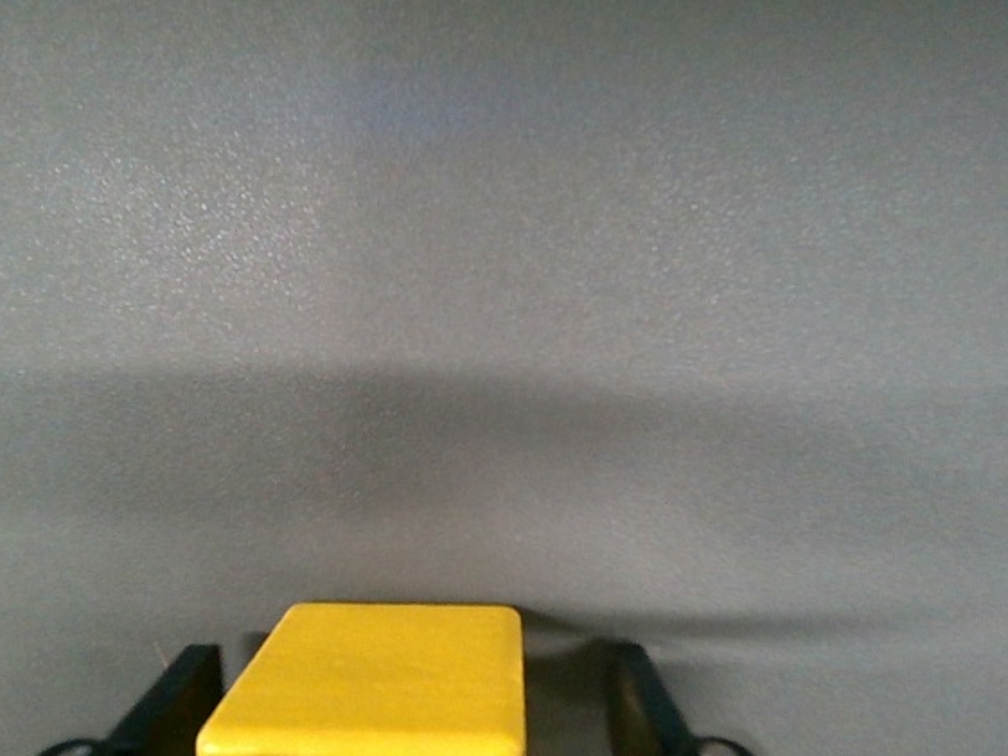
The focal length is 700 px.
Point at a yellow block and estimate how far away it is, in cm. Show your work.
Position in the image: (367, 737)
Endpoints: (203, 729), (523, 729)
Apparent size = 523 − 203 = 320 px
Real size ≈ 4.9 cm
Distance = focal length × real size / apparent size = 700 × 4.9 / 320 = 10.7 cm
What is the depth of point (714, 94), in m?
0.132
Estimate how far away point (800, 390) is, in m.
0.138
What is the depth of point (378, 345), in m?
0.143
